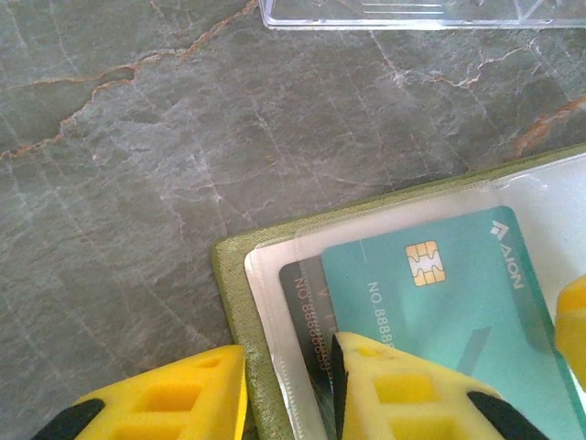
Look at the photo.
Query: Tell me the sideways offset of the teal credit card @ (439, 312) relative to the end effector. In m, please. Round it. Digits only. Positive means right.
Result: 0.04
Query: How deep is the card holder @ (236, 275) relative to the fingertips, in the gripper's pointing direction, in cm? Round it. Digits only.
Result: 1
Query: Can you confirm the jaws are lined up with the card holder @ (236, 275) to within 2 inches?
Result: yep
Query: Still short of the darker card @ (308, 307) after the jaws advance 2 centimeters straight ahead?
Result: nope
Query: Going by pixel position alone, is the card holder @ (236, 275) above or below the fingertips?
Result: above
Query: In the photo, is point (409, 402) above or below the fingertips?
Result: below
